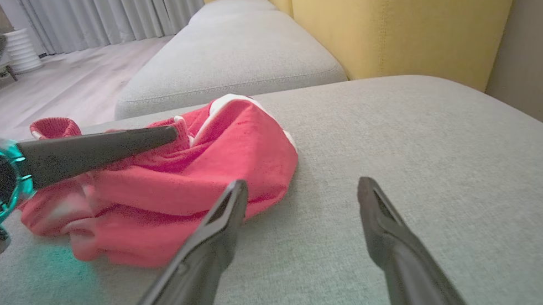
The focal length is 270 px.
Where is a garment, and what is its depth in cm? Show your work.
Pixel: (129, 208)
Endpoints: (71, 241), (280, 127)
Apparent size = sqrt((280 - 71)^2 + (241 - 127)^2) = 238 px
Physical size ≈ 16.1 cm
Distance from the camera = focal length * physical size / apparent size = 270 * 16.1 / 238 = 18.3 cm
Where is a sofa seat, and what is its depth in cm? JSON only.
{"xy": [243, 52], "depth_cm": 69.5}
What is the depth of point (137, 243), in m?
0.159
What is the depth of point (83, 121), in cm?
136.6
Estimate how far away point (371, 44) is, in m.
0.578
